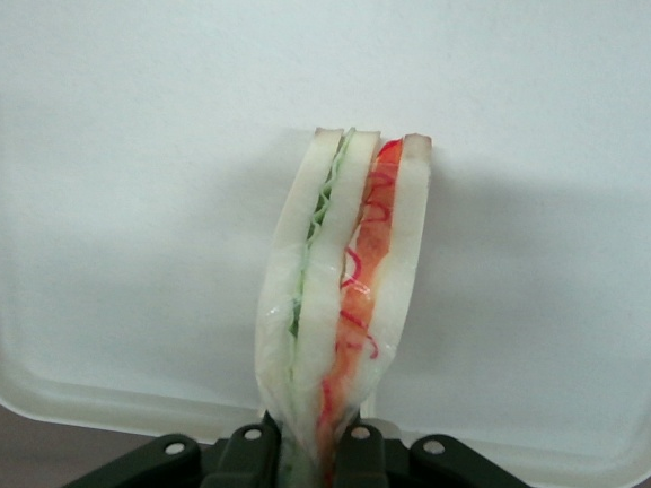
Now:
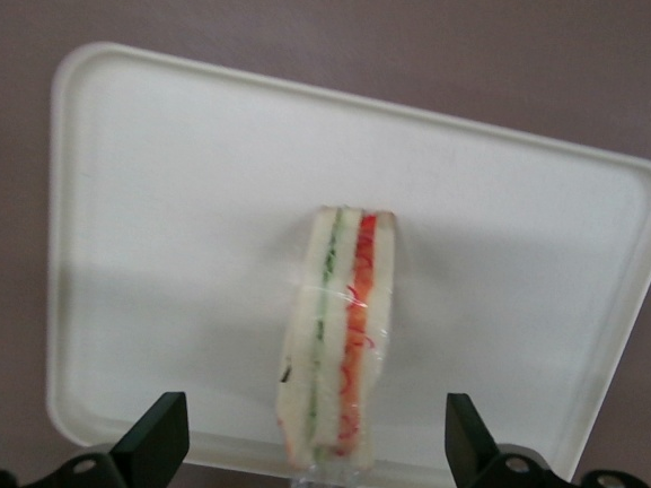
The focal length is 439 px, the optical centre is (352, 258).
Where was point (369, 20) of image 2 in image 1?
out of view
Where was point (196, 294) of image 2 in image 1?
[150, 213]
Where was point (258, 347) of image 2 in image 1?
[241, 285]
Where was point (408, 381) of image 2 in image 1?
[448, 328]
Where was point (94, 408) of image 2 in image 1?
[37, 369]
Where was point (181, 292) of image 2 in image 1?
[129, 210]
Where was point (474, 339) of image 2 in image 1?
[541, 268]
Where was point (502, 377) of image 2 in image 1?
[578, 322]
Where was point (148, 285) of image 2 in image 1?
[83, 201]
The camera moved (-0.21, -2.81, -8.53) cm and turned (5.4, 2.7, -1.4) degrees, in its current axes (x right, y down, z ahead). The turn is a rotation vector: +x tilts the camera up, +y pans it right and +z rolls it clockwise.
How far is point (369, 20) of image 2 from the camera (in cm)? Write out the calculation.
Match in image 1: out of view, so can't triangulate
Depth by eye ~ 24.7 cm
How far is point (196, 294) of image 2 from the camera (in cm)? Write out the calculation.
Match in image 1: (150, 213)
Lens distortion: small
With the camera's turn undone = (150, 213) rotated by (-5.4, -2.7, 1.4) degrees = (126, 249)
Disparity in x = 126 - 196 = -70 px
Pixels from centre = 126 - 352 = -226 px
Depth = (focal length * move right - pixels from centre * move ahead) / disparity = (439 * (-0.21) - (-226) * (-8.53)) / (-70) = (-92.19 - 1927.78) / (-70) = -2019.97 / (-70) = 28.9 cm
